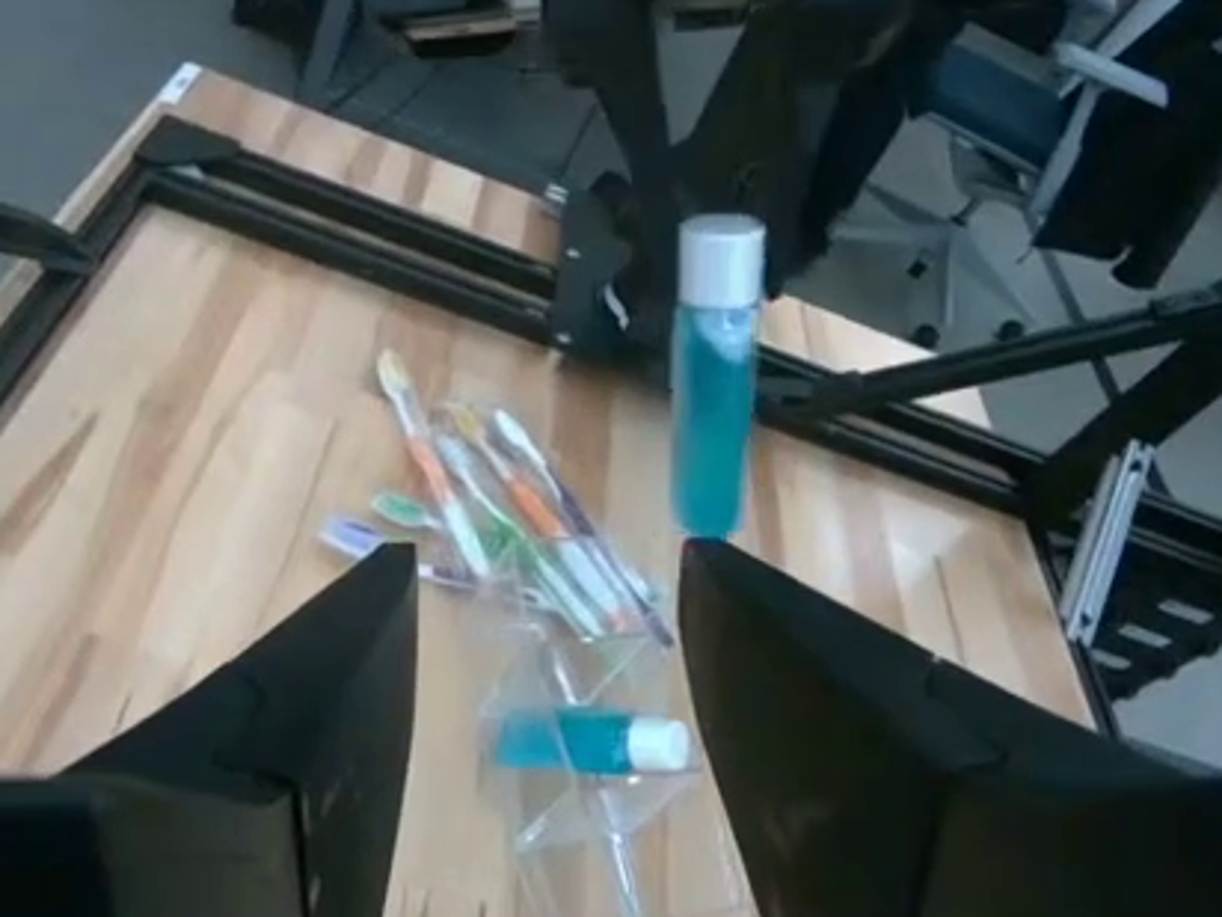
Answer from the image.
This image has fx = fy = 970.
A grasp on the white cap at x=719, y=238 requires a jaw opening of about 2 centimetres.
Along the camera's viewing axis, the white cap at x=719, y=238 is 24 centimetres out.
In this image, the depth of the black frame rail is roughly 68 centimetres.
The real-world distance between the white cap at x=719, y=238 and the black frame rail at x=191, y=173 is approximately 52 centimetres.
